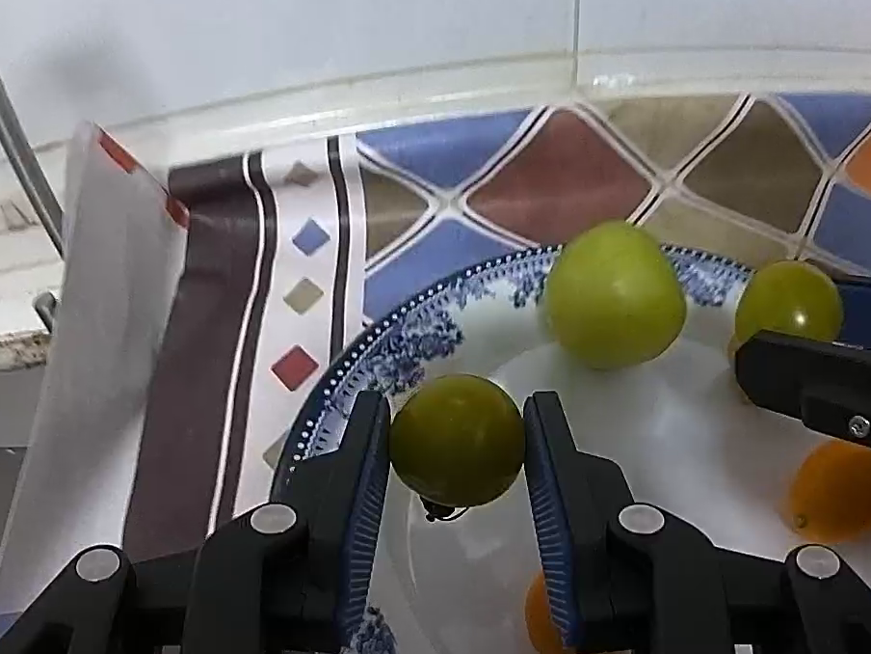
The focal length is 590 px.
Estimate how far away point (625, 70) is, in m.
0.278
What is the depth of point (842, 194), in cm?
27.5
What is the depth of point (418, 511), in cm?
16.4
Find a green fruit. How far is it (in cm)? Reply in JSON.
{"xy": [457, 440], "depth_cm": 10.6}
